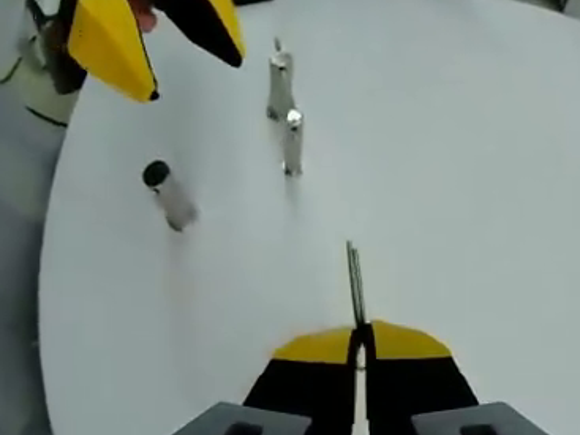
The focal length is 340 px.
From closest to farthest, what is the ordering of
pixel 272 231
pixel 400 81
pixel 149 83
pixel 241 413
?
pixel 241 413, pixel 149 83, pixel 272 231, pixel 400 81

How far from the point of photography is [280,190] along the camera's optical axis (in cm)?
26.8

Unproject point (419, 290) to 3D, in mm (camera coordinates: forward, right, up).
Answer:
(233, 94, -56)

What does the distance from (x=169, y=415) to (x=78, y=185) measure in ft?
0.68

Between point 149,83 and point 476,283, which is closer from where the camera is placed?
point 149,83

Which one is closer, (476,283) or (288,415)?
(288,415)

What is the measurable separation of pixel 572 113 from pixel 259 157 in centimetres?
42.1

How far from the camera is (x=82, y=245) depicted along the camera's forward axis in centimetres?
24.4

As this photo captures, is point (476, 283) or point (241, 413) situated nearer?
point (241, 413)

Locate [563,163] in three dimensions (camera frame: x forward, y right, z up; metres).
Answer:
(0.285, 0.308, 0.054)

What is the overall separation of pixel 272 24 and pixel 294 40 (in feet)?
0.15

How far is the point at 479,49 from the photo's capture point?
0.36m

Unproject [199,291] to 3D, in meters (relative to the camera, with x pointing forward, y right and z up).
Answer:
(0.233, -0.066, -0.054)

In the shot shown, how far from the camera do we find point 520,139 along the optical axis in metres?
0.30

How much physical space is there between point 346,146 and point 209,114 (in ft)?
0.44

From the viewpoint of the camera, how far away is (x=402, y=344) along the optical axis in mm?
93

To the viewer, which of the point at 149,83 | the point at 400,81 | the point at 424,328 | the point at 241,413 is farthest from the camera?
the point at 400,81

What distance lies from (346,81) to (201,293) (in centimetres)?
24.7

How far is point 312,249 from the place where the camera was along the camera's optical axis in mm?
247

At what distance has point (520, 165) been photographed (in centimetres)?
28.2

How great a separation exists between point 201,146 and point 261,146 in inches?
2.14

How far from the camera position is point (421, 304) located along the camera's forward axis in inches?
8.97

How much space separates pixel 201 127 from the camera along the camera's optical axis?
0.29m
